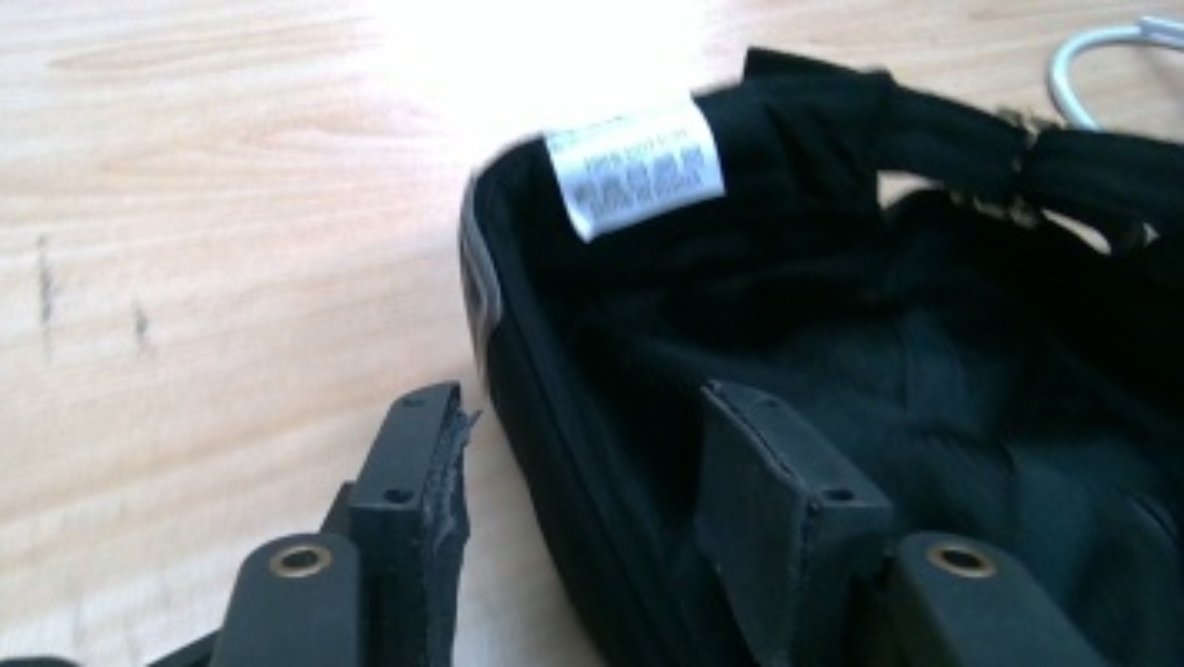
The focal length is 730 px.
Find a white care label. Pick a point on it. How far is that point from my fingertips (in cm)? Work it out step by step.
Where the fingertips would meet: pixel (569, 448), depth ≈ 11.4 cm
White care label: pixel (638, 161), depth ≈ 13.1 cm
Forward = object depth - fingertip depth = 13.1 - 11.4 = 1.7 cm
Right of the fingertips ≈ 1.4 cm
Down from the fingertips ≈ -5.1 cm
Distance = sqrt(forward^2 + right^2 + down^2) = sqrt(1.7^2 + 1.4^2 + (-5.1)^2) = 5.6 cm
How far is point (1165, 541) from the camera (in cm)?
14.5
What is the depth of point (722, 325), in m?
0.167
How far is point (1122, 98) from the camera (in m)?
0.290
